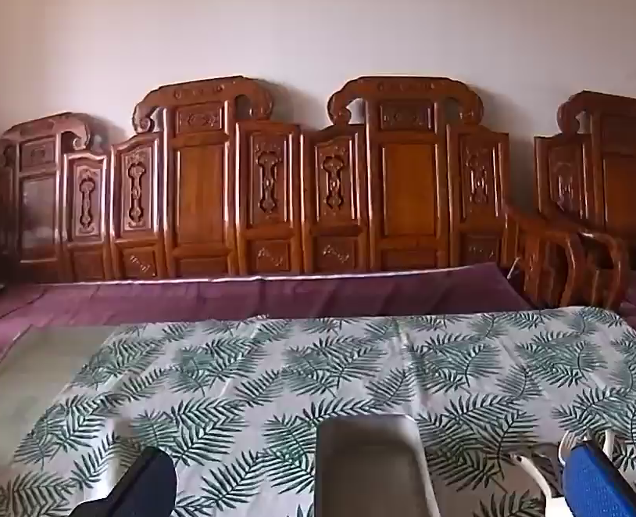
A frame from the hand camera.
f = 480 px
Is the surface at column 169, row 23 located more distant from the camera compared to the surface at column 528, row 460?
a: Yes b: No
a
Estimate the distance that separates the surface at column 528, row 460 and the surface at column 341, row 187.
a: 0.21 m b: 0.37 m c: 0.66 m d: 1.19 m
d
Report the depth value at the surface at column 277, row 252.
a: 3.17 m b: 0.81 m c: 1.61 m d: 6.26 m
c
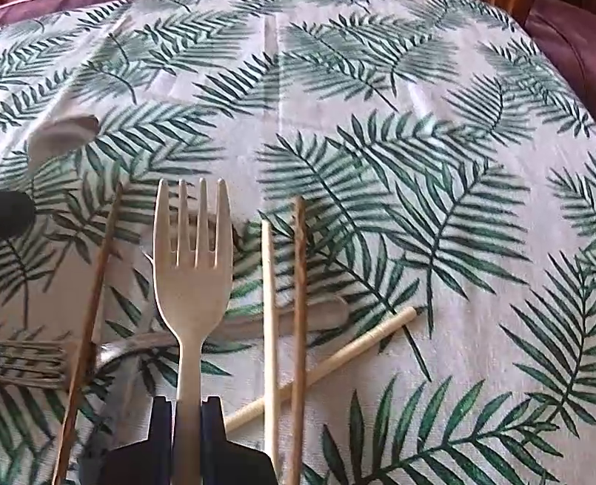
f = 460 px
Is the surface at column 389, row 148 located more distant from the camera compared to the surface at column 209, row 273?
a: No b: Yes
b
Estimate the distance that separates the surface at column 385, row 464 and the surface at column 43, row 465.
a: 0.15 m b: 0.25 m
a
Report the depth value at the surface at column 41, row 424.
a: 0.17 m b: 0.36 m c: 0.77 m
a
